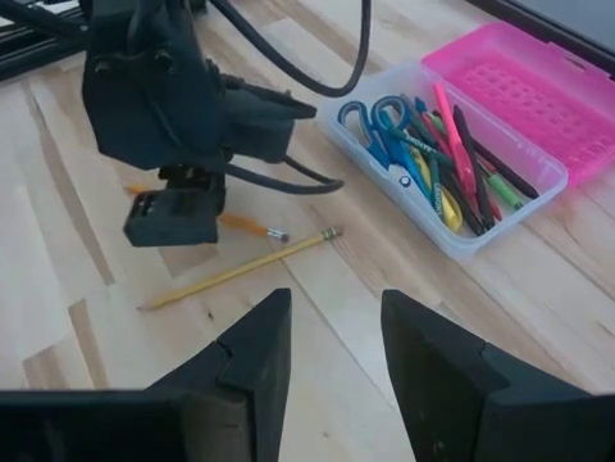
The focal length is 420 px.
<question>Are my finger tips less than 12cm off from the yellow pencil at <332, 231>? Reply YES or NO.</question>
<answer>NO.</answer>
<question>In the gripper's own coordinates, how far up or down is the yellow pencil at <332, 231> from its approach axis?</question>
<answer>Down by 7.7cm.</answer>
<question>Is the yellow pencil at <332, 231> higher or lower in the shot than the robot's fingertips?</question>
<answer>Higher.</answer>
